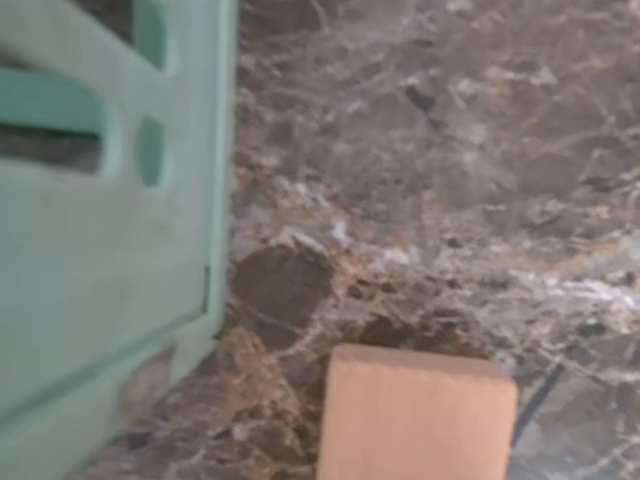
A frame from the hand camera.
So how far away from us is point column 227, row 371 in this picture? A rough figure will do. 90mm
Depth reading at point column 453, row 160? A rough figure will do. 86mm
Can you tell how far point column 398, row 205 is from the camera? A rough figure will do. 87mm
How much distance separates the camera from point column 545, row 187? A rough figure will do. 85mm
